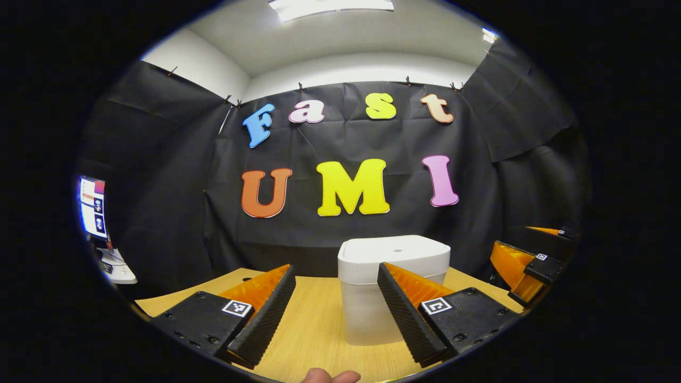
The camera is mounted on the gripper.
(1) How far off is the spot at [212, 283] from whoever took this picture?
Solution: 19.0 inches from the camera.
(2) How far off is the spot at [319, 171] from whoever took this picture?
Solution: 34.7 inches from the camera.
(3) How far off is the spot at [291, 98] from whoever took this picture?
Solution: 39.6 inches from the camera.
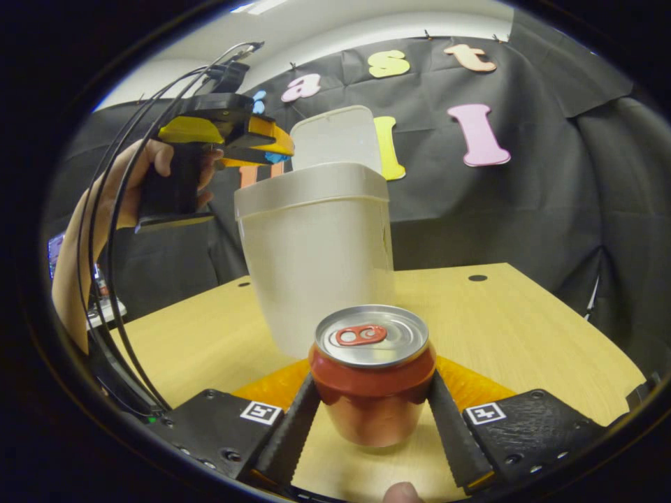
(4) How far off is the pop can @ [372, 380] from whoever took this picture?
Solution: 3.1 inches from the camera.
(5) How far off is the tabletop @ [520, 329] from whoever took this picture?
Solution: 9.7 inches from the camera.
(6) How far off is the spot at [420, 307] from whoever took this picture?
Solution: 17.4 inches from the camera.
